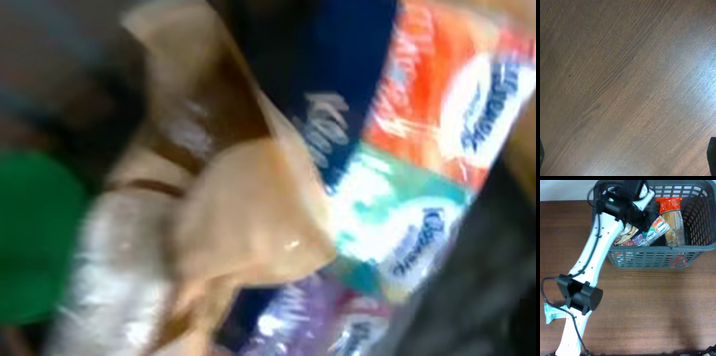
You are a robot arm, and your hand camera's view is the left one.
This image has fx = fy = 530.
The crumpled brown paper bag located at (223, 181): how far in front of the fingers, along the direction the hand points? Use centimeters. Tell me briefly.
I'd say 7.1 cm.
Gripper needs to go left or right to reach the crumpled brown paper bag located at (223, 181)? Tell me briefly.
Left, I think.
